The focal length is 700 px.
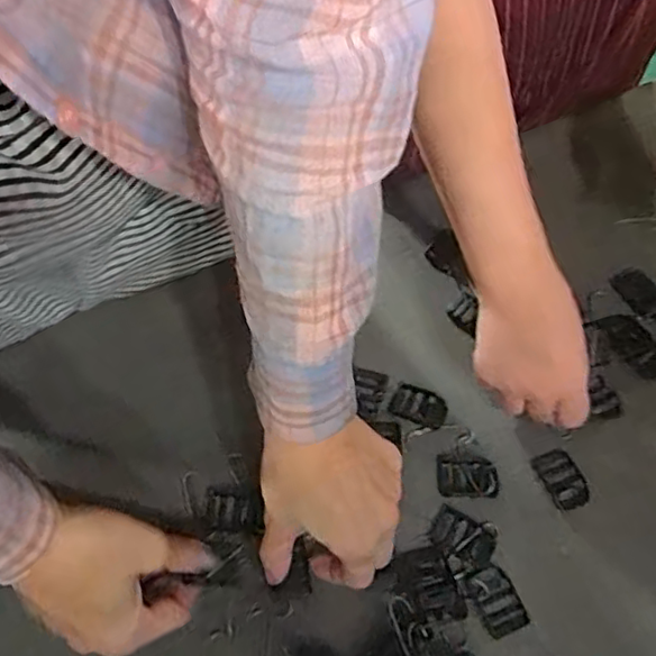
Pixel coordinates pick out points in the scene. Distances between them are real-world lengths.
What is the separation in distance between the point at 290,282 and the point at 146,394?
0.800 feet

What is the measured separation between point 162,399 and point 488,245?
0.26 metres

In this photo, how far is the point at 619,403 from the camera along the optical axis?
49.0cm

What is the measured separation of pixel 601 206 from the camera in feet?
1.96

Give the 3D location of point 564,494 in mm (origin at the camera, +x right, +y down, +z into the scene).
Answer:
(155, 109, 466)

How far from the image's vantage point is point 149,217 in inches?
18.23

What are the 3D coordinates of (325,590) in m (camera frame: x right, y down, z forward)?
(-0.002, 0.163, 0.440)

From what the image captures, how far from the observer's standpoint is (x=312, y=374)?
34.1 cm

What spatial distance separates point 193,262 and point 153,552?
0.820 ft

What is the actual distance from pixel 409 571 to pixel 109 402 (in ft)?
0.80

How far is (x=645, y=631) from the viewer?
1.383 ft

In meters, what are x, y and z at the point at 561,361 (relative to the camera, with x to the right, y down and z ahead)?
(0.145, 0.021, 0.441)

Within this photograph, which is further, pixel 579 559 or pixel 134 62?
pixel 579 559

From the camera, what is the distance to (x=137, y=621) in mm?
365

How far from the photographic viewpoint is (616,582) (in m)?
0.44

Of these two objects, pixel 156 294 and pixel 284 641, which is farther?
pixel 156 294

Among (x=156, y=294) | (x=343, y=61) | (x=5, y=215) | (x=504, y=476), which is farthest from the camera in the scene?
(x=156, y=294)

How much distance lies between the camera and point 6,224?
1.134ft

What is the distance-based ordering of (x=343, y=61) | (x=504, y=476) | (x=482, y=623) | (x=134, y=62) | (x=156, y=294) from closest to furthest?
(x=343, y=61) → (x=134, y=62) → (x=482, y=623) → (x=504, y=476) → (x=156, y=294)

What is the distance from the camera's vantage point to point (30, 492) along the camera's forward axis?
13.17 inches

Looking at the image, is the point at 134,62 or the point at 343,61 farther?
the point at 134,62

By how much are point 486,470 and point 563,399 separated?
72mm

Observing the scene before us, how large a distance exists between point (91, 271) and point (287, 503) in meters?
0.22
